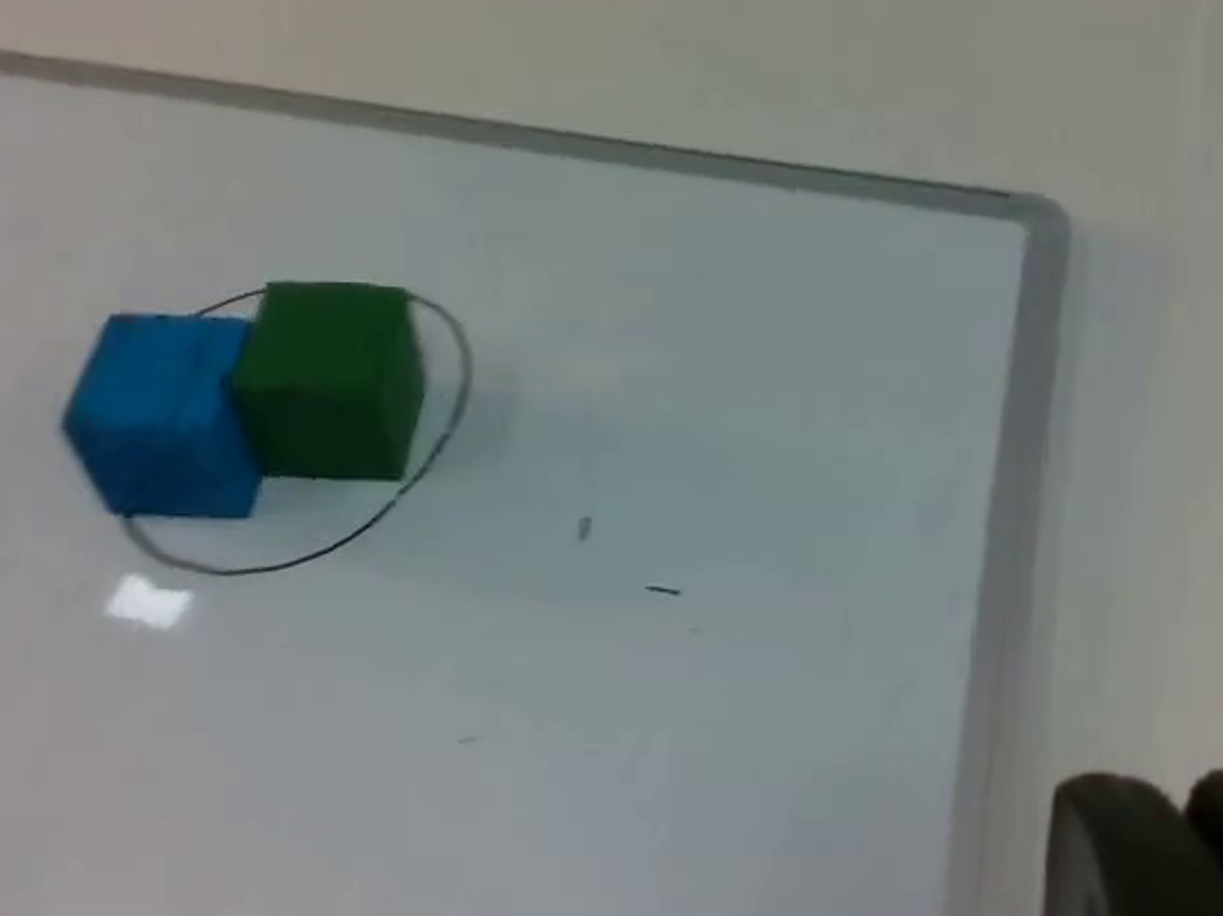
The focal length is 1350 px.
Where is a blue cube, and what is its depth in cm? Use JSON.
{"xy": [152, 430], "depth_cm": 42.9}
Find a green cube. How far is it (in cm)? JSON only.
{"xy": [330, 381], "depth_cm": 43.9}
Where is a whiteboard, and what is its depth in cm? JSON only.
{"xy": [439, 759], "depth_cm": 41.2}
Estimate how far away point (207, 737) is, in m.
0.419
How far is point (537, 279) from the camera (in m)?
0.544
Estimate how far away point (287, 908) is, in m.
0.385
